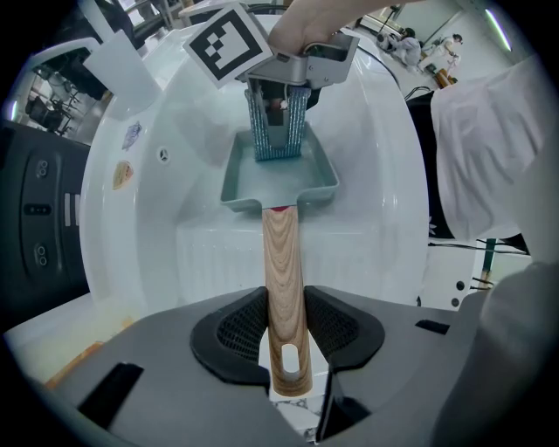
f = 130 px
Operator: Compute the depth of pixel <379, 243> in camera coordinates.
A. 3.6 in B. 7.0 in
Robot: B. 7.0 in
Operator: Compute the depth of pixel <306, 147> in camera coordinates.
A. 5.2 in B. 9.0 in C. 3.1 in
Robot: B. 9.0 in
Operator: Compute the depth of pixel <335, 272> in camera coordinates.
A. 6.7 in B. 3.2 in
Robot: A. 6.7 in
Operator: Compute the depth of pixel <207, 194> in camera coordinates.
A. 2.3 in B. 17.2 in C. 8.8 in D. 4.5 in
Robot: C. 8.8 in
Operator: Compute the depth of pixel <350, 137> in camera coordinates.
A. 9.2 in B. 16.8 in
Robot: A. 9.2 in
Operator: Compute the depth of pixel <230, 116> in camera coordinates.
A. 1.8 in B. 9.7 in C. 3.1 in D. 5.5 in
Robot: B. 9.7 in
